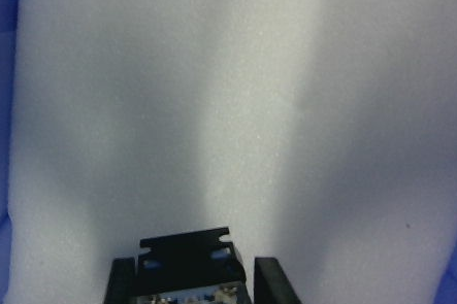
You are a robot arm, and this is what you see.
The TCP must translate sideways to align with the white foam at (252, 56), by 0.021 m to the right.
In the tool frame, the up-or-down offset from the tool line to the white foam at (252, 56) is 0.077 m up.
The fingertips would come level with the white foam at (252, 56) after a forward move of 0.020 m.
